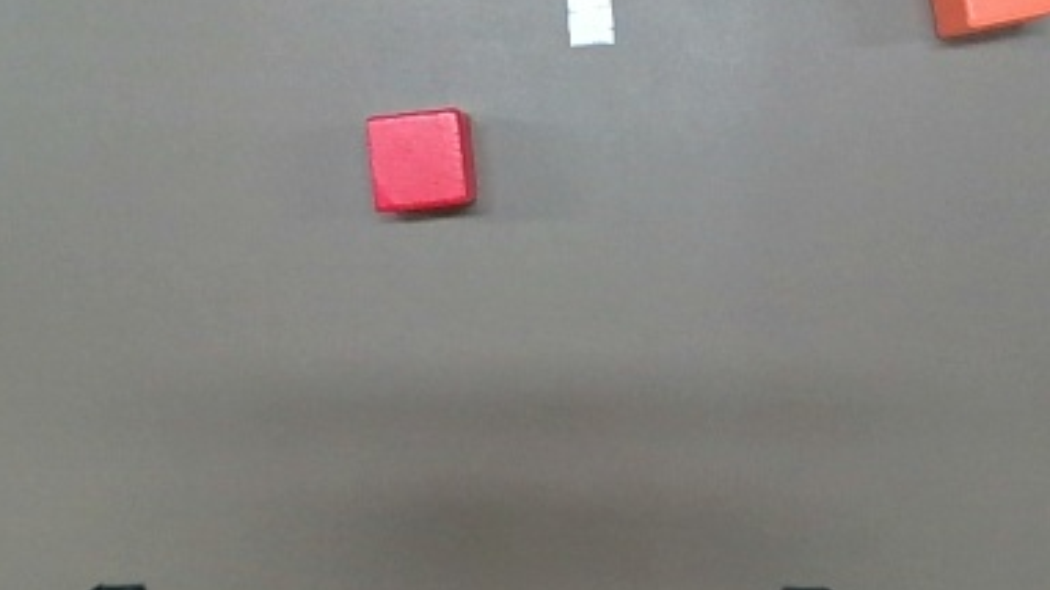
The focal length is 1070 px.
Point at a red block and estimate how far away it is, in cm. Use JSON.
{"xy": [420, 150], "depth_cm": 55.1}
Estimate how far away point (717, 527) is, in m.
0.600
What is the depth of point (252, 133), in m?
0.599
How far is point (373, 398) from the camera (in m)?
0.605
